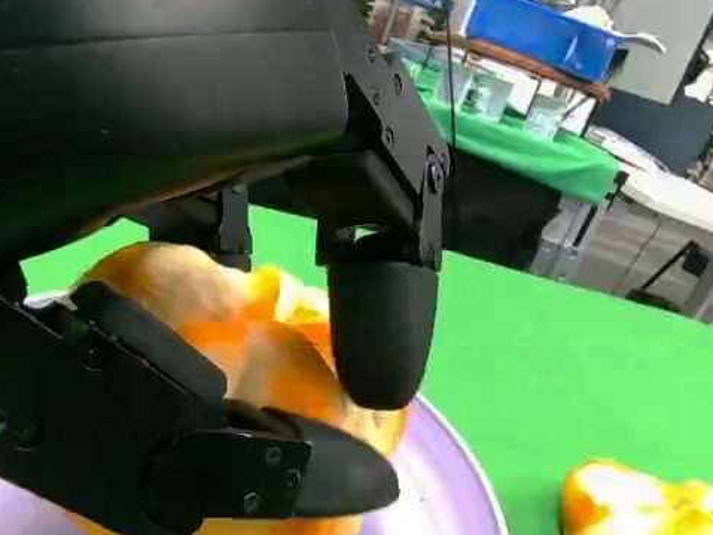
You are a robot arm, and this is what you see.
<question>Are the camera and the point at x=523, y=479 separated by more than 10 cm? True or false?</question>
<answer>True.</answer>
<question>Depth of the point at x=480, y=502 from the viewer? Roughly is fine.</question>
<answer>The distance between the camera and the point at x=480, y=502 comes out to 20 cm.</answer>
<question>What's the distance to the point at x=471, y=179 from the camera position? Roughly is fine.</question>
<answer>The distance between the lens and the point at x=471, y=179 is 88 cm.</answer>
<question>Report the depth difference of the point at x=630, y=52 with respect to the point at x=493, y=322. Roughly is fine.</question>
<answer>The front-to-back separation from the point at x=493, y=322 back to the point at x=630, y=52 is 82 cm.</answer>
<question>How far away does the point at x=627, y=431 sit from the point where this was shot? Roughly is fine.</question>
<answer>The point at x=627, y=431 lies at roughly 32 cm from the camera.</answer>
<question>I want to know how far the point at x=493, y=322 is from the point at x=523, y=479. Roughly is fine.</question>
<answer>The real-world distance between the point at x=493, y=322 and the point at x=523, y=479 is approximately 17 cm.</answer>
